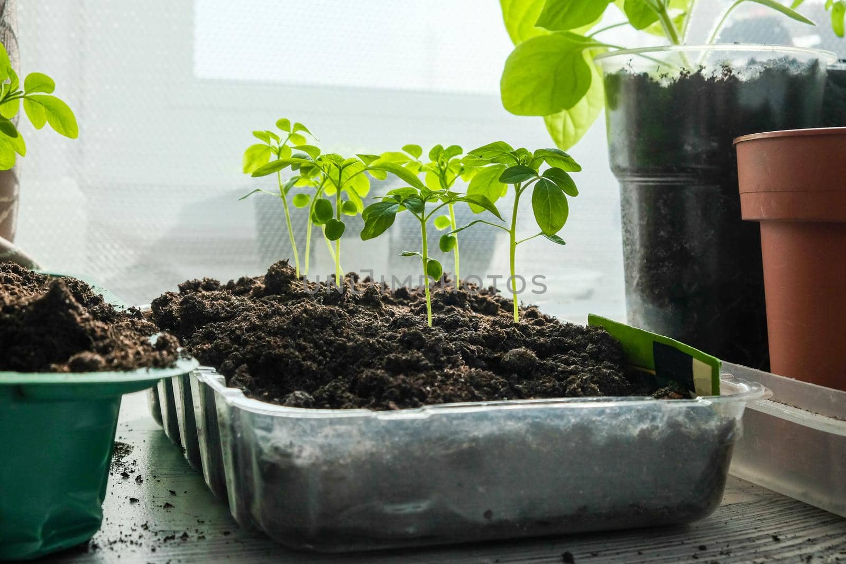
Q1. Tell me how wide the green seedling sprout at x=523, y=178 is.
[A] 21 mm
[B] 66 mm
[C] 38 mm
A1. C

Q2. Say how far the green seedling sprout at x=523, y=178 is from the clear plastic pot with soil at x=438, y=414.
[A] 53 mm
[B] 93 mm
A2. B

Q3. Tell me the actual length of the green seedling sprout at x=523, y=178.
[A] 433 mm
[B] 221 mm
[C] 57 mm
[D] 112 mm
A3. C

